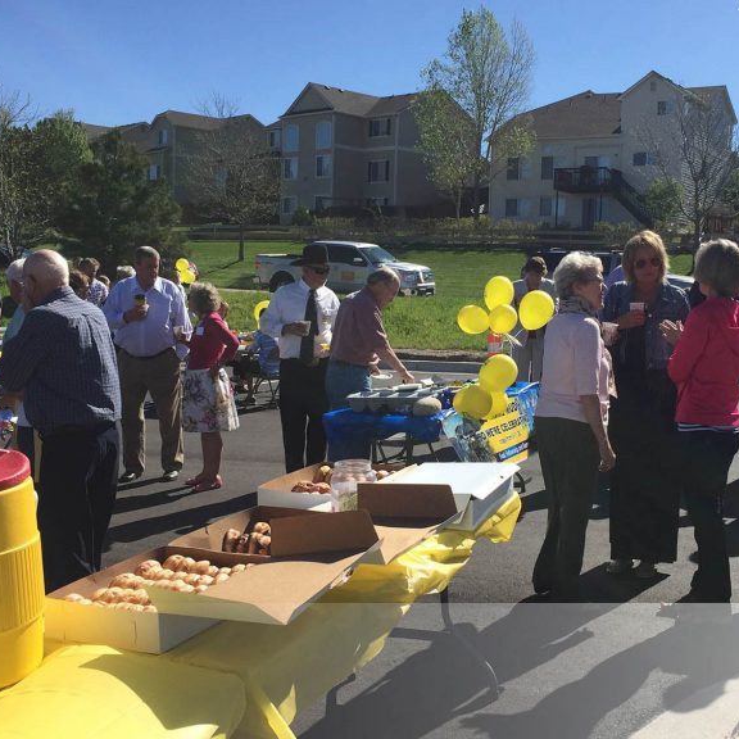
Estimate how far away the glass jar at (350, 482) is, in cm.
381.7
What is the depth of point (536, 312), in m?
6.76
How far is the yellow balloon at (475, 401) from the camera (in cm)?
667.2
